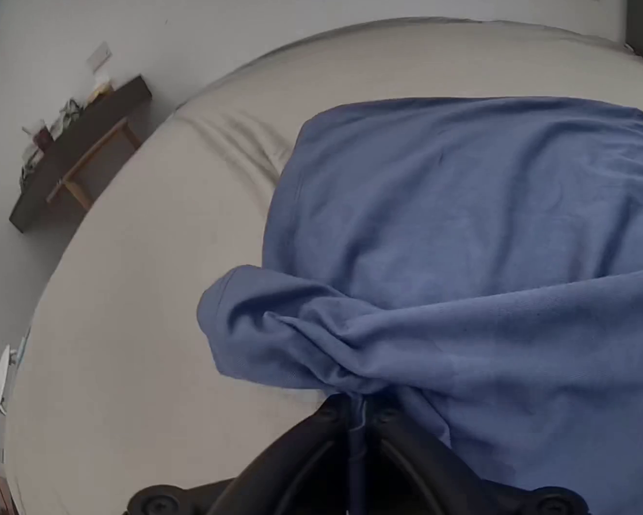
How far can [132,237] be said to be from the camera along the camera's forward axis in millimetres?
307

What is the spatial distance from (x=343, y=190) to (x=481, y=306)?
127mm

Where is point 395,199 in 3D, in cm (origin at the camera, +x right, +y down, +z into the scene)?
(4.6, -3.7, 16.9)

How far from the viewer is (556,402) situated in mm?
78

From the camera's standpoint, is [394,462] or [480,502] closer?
[480,502]

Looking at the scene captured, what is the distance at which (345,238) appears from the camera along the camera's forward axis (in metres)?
0.158

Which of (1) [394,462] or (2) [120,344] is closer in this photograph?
(1) [394,462]

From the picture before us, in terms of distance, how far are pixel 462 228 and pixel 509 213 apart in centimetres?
3.2

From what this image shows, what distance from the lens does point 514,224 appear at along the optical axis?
0.426ft

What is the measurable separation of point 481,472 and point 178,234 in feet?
0.969

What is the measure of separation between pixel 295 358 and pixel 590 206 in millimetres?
192

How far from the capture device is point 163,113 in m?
1.166

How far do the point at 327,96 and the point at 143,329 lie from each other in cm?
35.7

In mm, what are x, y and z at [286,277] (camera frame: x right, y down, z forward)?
(-17, 10, 130)

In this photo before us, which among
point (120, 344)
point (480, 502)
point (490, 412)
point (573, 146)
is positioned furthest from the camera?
point (120, 344)

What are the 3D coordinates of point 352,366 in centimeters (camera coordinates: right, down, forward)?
(1.1, 4.3, 10.1)

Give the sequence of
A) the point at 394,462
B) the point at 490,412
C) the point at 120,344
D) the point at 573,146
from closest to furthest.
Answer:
1. the point at 394,462
2. the point at 490,412
3. the point at 573,146
4. the point at 120,344

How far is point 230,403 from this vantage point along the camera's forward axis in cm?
13.0

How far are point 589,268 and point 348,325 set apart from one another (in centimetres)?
12.8

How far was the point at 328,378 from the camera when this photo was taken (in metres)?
0.104

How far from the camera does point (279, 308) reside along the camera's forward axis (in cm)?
12.7

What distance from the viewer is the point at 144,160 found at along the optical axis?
558 mm

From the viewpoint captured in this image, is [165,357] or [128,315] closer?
[165,357]
